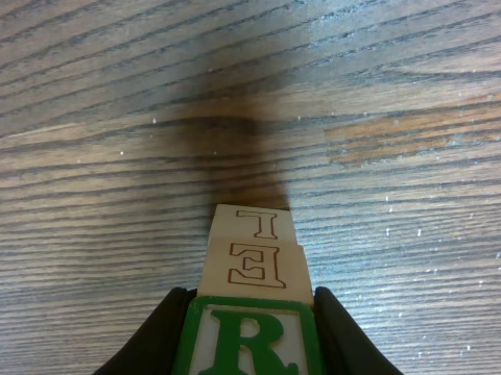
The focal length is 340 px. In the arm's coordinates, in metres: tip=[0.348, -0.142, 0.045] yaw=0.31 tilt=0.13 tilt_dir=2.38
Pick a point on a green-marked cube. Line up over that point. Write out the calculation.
Green-marked cube: pixel (247, 336)
Going straight down, the gripper lands at: (247, 227)
Error right in the image ≈ 0.004 m
Error up in the image ≈ 0.011 m (measured parallel to the ground, though from here the point appears below the landing spot)
Image right, in the arm's axes = (cos(yaw), sin(yaw)) = (cos(0.31), sin(0.31)) = (0.952, 0.305)
Image up, in the arm's axes = (-sin(yaw), cos(yaw)) = (-0.305, 0.952)
Move = error right · image right + error up · image up = 0.004 · (0.952, 0.305) + 0.011 · (-0.305, 0.952) = (0.000, 0.012) m
Target = tip + move = (0.348, -0.142) + (0.000, 0.012) = (0.348, -0.130) m
Distance to move = √(0.000² + 0.012²) = 0.012 m
Lined up to begin with (within 0.02 m)? 0.012 < 0.02, so yes
